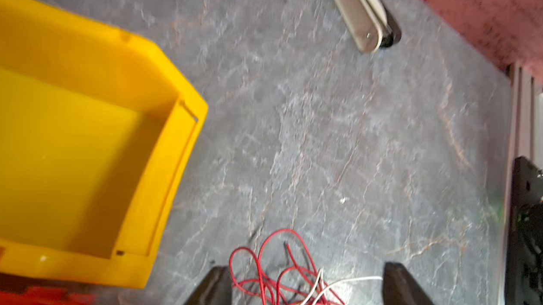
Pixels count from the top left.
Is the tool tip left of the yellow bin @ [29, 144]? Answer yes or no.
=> no
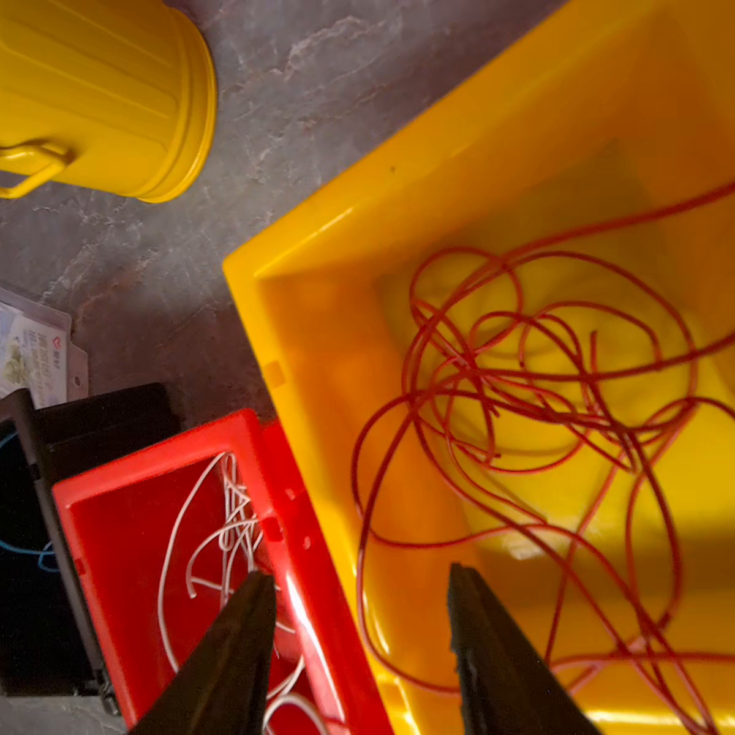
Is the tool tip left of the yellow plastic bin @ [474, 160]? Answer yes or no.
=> yes
